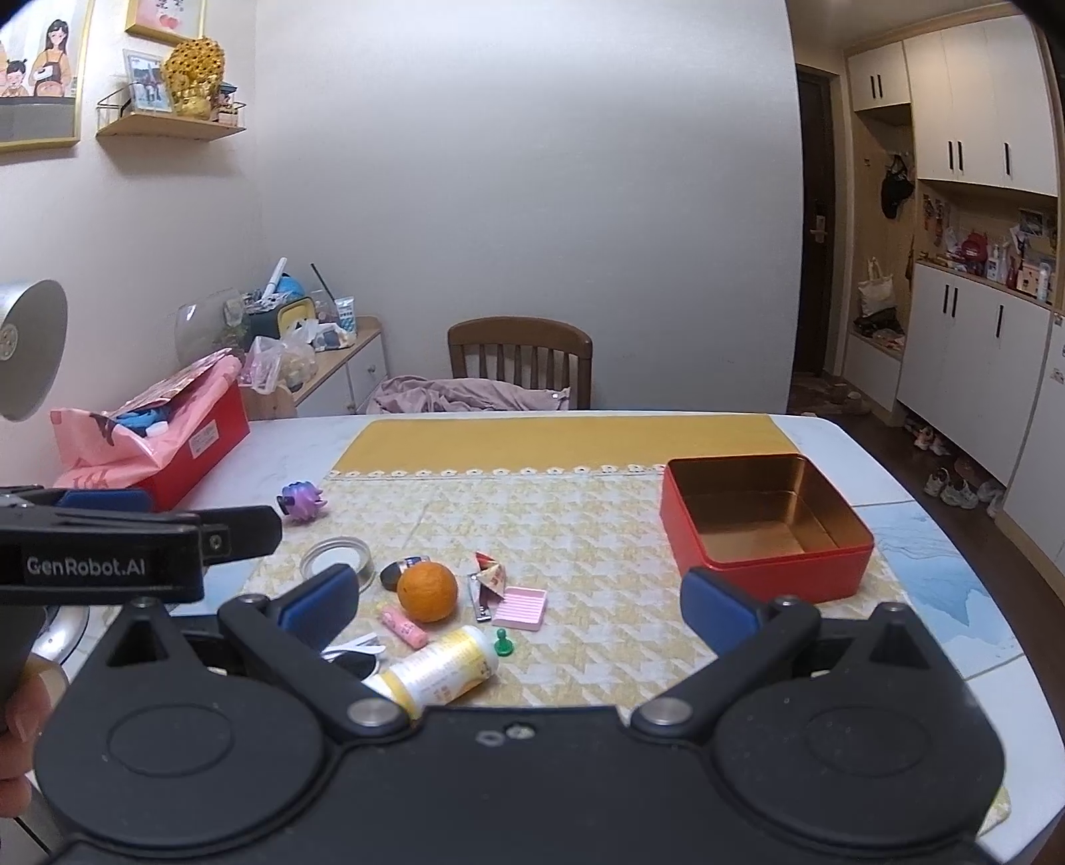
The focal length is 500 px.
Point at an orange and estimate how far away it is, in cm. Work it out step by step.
Pixel: (426, 589)
Edge pixels: (427, 561), (427, 622)
Size in the image = 622 - 561 = 61 px
Real size ~ 5.3 cm
Distance = focal length * real size / size in the image = 500 * 5.3 / 61 = 43.4 cm
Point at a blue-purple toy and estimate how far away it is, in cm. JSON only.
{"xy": [301, 500], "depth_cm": 54.9}
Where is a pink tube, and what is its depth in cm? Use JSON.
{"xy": [393, 620], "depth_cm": 40.8}
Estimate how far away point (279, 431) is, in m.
0.833
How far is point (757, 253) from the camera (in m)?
1.266
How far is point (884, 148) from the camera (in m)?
2.037
